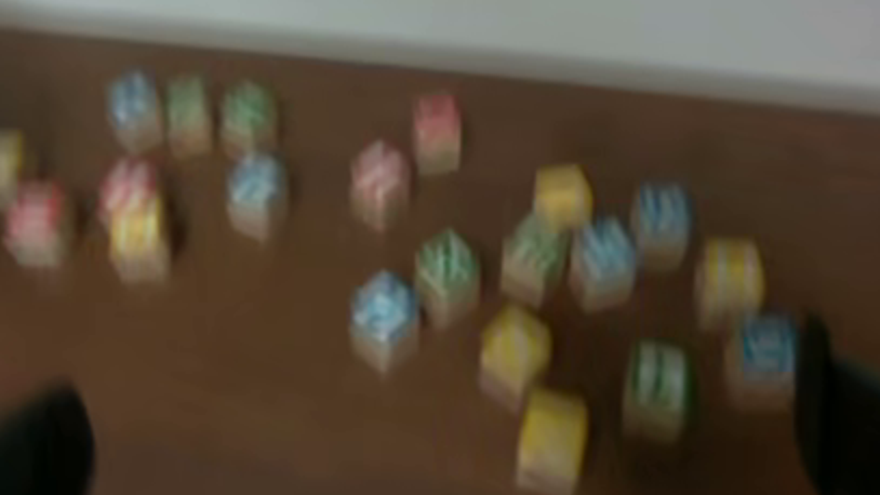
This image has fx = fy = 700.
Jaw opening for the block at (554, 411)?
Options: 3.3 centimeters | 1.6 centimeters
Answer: 3.3 centimeters
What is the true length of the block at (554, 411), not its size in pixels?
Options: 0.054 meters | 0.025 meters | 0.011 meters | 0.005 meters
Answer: 0.054 meters
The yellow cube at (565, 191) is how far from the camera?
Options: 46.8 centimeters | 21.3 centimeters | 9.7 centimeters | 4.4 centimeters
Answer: 46.8 centimeters
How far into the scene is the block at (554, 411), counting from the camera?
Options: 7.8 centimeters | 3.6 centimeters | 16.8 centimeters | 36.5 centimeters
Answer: 36.5 centimeters
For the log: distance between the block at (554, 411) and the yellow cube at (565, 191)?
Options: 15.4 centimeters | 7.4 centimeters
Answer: 15.4 centimeters
